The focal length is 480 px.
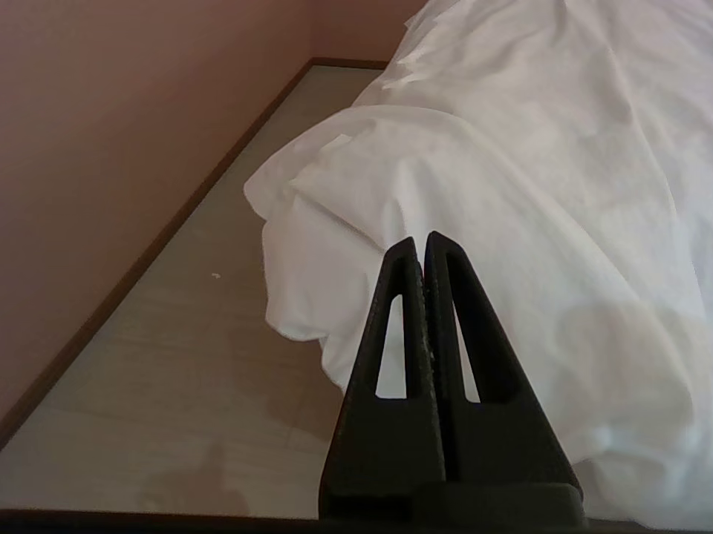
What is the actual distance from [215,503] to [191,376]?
0.966ft

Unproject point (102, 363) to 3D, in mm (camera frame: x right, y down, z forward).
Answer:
(-576, 220, 1114)

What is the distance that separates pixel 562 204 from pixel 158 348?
99.4cm

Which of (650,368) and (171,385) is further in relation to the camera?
(171,385)

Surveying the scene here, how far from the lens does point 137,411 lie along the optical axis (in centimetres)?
102.2

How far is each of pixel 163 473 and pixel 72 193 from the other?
2.147 feet

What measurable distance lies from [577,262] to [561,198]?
8.5cm

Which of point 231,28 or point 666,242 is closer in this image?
point 666,242

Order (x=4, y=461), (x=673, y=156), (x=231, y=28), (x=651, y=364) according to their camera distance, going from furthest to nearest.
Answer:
(x=231, y=28) > (x=4, y=461) > (x=673, y=156) > (x=651, y=364)

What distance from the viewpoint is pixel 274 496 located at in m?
0.88

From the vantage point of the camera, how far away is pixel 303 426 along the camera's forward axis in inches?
38.50

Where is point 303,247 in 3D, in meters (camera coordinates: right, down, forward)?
(-0.051, -0.019, 0.471)

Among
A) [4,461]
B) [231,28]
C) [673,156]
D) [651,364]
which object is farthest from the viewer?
[231,28]

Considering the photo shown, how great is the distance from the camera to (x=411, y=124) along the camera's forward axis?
483mm

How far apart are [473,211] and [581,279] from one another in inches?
3.96

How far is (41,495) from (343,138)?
892 millimetres

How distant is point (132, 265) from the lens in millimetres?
1316

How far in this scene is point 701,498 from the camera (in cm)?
38.4

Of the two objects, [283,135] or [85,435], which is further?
[283,135]

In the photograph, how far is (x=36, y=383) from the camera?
3.431 ft

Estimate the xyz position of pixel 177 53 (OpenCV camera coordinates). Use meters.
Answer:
(-0.524, -0.631, 1.445)

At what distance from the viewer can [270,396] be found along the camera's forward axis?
1.03m

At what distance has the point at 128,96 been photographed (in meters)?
1.27
